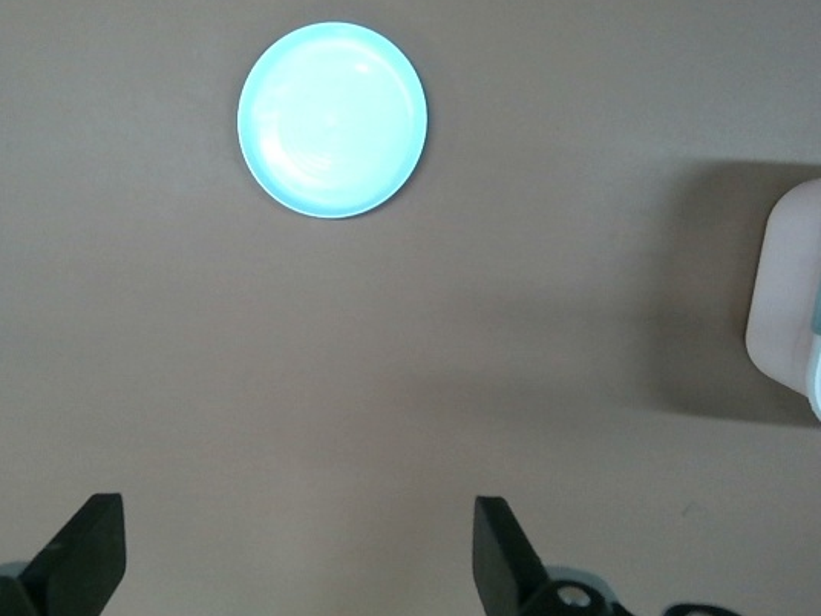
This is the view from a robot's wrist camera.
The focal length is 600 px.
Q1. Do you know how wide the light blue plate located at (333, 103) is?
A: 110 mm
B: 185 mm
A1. B

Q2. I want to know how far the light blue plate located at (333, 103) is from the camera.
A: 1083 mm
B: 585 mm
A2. B

